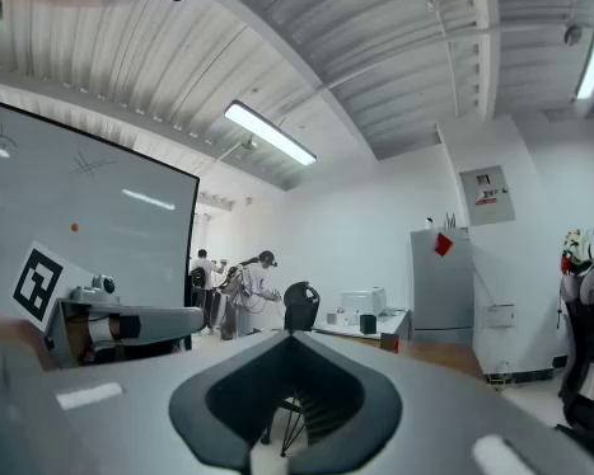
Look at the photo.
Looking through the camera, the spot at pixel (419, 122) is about 2.0 m away.
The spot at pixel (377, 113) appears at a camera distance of 1.9 m.
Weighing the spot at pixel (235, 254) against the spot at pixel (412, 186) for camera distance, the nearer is the spot at pixel (412, 186).
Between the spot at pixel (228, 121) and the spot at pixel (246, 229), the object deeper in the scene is the spot at pixel (246, 229).
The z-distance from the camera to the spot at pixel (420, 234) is 1.5 m.
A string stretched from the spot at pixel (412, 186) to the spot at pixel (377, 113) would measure 1.0 m.
